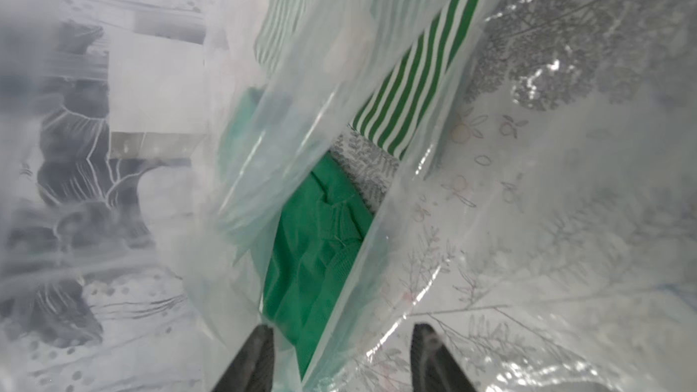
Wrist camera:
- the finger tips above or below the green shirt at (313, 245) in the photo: below
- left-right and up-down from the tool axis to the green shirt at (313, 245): 2.6 centimeters left; 10.7 centimeters down
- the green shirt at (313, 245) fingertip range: 19.5 centimeters
